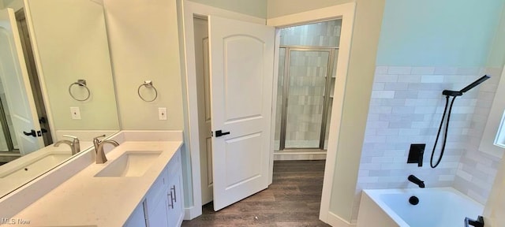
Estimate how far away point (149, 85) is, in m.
1.742
